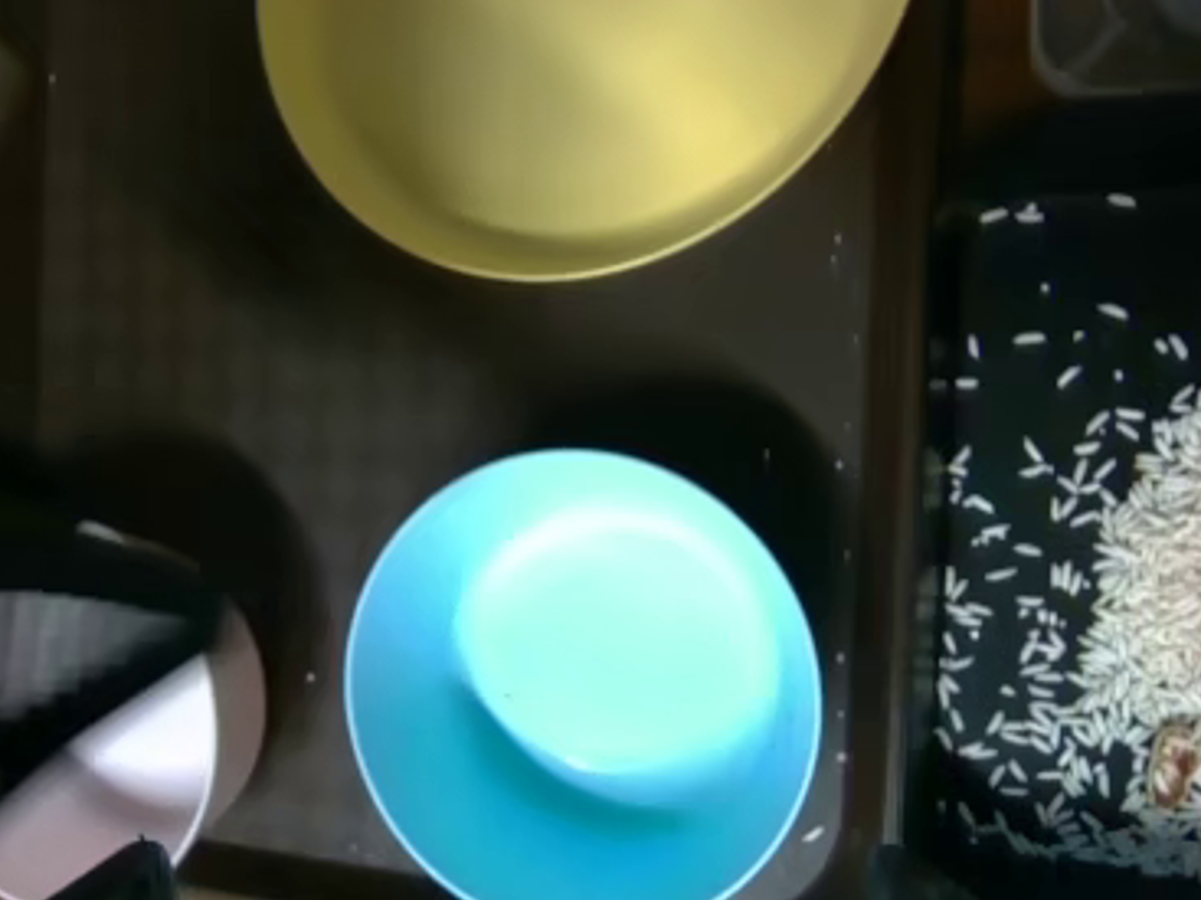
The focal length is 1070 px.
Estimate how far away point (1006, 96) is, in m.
0.263
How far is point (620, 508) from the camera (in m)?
0.289
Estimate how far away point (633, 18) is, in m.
0.291
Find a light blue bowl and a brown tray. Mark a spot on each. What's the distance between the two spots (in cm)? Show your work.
Light blue bowl: at (584, 666), depth ≈ 30.0 cm
Brown tray: at (263, 374), depth ≈ 33.7 cm
Offset in the image plane ≈ 13.2 cm
Depth offset = 33.7 − 30.0 = 3.7 cm
Straight-line distance = √(offset in the image plane² + depth offset²) = √(13.2² + 3.7²) = 13.7 cm
